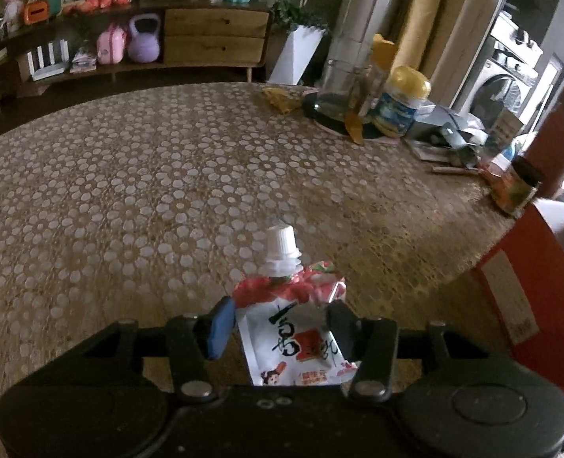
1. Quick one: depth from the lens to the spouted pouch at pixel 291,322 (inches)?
5.7
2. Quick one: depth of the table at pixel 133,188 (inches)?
10.3
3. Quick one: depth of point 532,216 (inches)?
8.1
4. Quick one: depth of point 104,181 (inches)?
10.2
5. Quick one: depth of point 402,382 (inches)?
7.4
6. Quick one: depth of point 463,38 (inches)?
39.7
